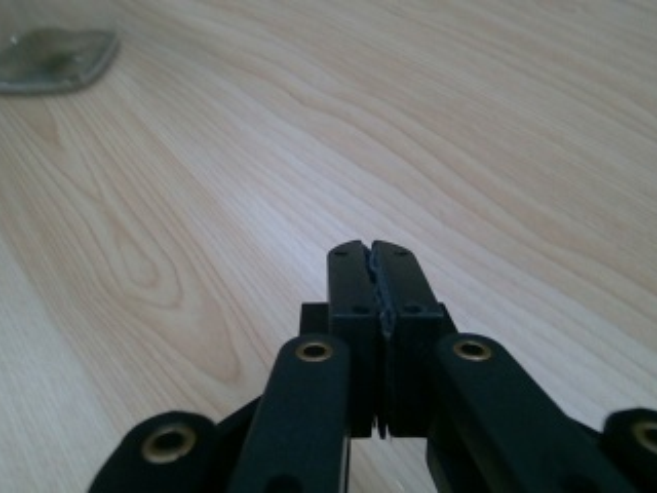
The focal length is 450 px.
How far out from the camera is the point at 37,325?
154 millimetres

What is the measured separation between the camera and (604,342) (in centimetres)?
15.1

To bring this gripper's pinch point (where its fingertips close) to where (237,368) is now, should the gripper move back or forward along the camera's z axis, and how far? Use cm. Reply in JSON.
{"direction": "forward", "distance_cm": 3.2}

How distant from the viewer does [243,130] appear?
0.214 meters

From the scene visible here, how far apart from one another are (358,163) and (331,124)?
30 mm

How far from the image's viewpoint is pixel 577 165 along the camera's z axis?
202mm

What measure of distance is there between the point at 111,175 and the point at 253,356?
0.110 m

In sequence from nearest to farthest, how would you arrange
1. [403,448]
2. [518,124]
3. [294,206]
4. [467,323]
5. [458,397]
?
[458,397] → [403,448] → [467,323] → [294,206] → [518,124]

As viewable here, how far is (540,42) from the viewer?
264mm

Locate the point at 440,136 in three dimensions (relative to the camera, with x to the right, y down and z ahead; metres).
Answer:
(0.054, -0.053, 0.213)

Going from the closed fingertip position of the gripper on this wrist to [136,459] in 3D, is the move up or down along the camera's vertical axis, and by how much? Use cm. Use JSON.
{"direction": "down", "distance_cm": 1.7}

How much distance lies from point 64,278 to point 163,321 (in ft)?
0.147

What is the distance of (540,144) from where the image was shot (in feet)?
0.690

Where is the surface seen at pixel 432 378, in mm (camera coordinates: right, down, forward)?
(16, 21, 70)

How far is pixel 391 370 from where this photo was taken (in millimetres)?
78

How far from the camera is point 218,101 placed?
0.748ft

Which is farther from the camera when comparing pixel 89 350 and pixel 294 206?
pixel 294 206

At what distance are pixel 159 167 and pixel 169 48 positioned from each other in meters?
0.102

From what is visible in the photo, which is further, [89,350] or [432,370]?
[89,350]

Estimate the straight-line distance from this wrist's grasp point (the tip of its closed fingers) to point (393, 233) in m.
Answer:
0.070

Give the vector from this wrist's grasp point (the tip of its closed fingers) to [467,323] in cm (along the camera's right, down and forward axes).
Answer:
(3.9, 1.8, 4.3)

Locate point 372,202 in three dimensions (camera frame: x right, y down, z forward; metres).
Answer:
(0.019, -0.019, 0.188)

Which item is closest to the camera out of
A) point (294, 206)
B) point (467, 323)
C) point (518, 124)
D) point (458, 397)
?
point (458, 397)

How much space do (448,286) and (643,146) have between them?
5.12 inches

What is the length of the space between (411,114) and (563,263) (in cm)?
10.2

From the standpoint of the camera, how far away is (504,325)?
155 mm

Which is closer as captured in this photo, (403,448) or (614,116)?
(403,448)
